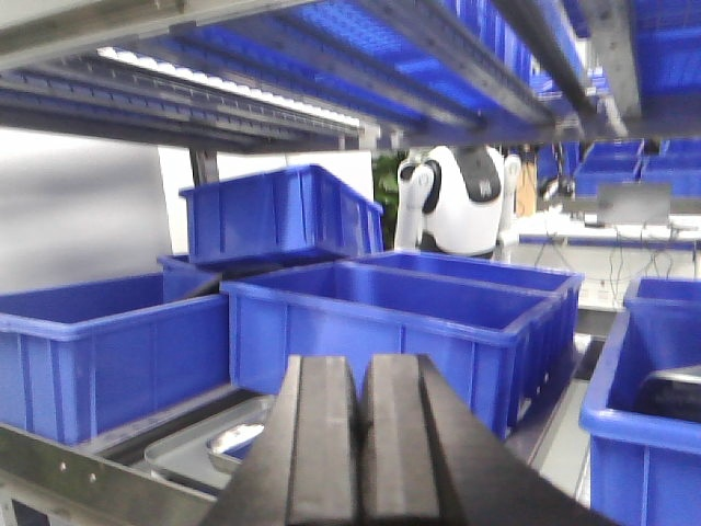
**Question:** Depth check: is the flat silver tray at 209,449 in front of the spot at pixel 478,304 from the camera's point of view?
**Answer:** Yes.

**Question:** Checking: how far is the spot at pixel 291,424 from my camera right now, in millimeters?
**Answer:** 96

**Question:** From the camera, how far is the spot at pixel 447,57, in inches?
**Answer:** 28.6

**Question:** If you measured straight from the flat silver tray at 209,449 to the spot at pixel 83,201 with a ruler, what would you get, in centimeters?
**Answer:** 77.3

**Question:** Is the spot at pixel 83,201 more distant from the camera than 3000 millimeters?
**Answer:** No.

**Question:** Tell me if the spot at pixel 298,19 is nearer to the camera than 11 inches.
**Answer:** No.

